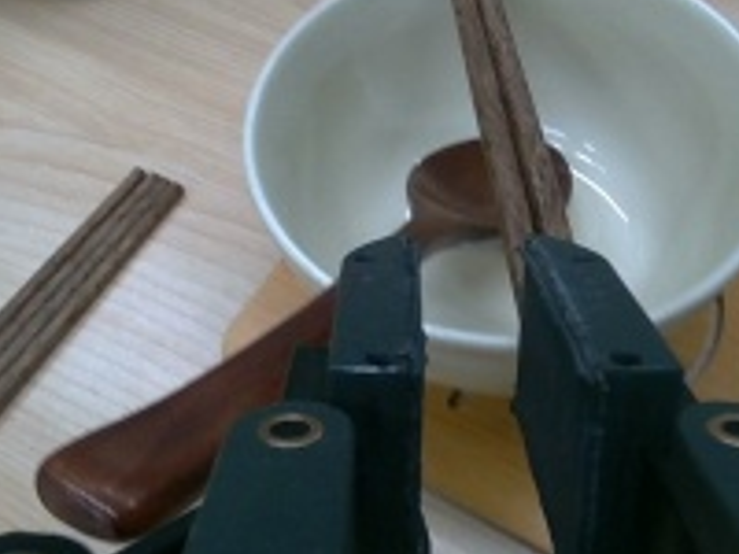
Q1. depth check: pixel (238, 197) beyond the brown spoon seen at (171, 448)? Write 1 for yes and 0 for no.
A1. 1

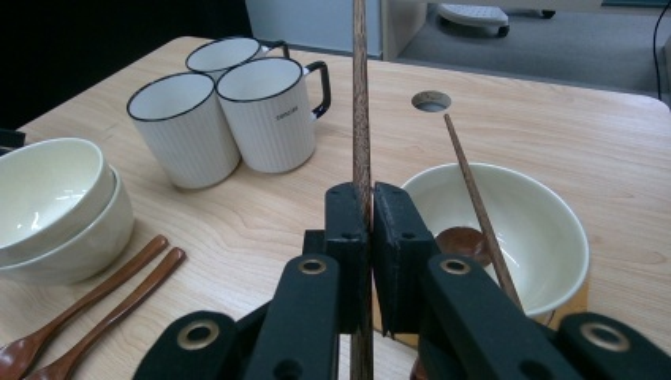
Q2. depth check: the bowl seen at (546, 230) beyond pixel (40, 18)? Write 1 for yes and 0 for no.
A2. 0

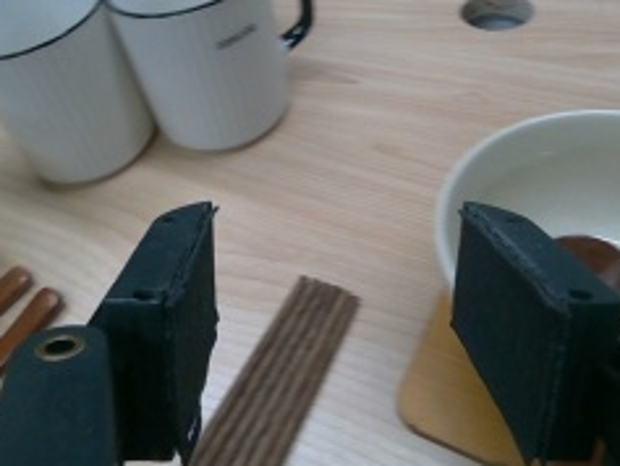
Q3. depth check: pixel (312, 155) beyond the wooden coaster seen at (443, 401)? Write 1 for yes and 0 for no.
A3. 1

